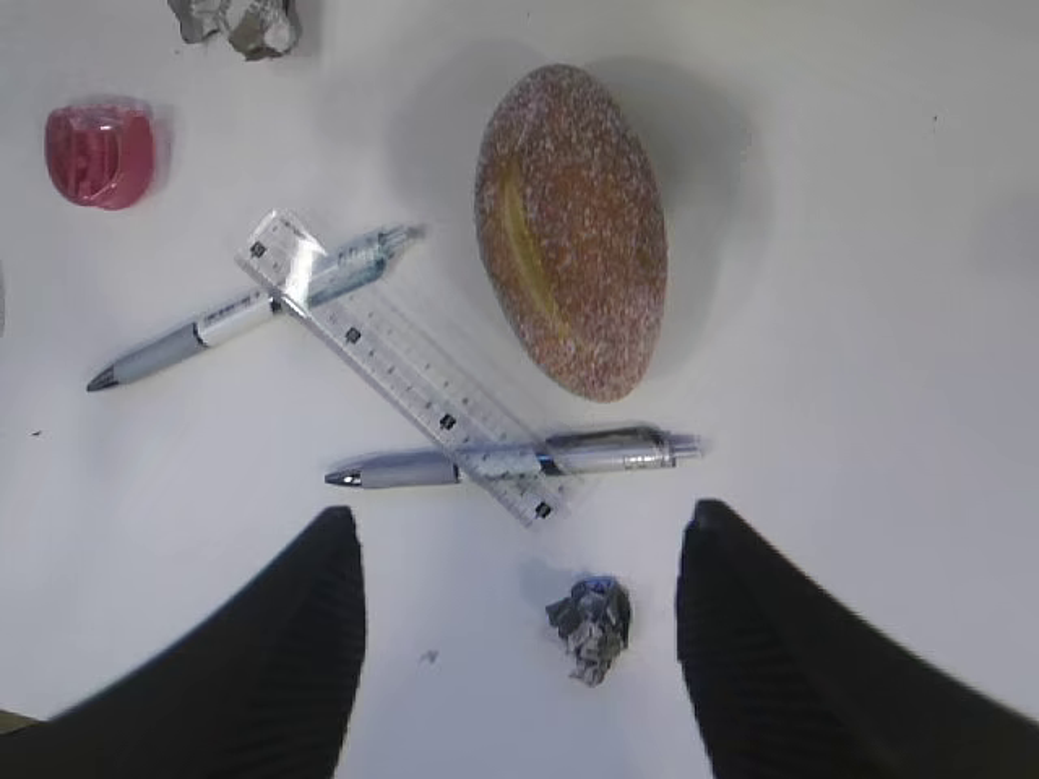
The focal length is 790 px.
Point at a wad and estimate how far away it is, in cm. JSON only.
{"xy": [591, 630], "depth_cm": 29.3}
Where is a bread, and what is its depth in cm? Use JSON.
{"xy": [570, 226], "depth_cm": 24.8}
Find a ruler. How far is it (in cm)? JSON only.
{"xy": [406, 367], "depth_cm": 31.0}
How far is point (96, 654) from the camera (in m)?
0.346
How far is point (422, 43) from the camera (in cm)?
31.0
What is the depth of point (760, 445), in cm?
30.4
